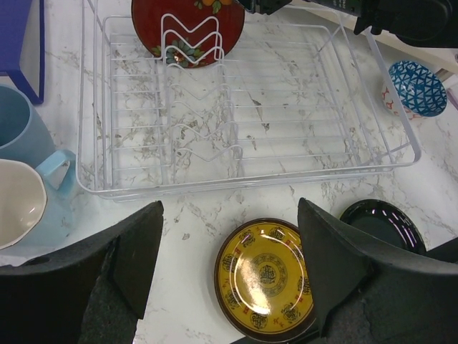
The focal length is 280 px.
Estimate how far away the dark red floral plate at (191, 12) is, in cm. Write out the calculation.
True span ≈ 14.9 cm
Opposite edges: (137, 33), (240, 33)
Span in pixels = 240 - 137 = 103 px
Depth = focal length · true span / span in pixels = 280 · 14.9 / 103 = 40.5 cm
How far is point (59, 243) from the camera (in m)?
0.324
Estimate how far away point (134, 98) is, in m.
0.427
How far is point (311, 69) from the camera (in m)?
0.524
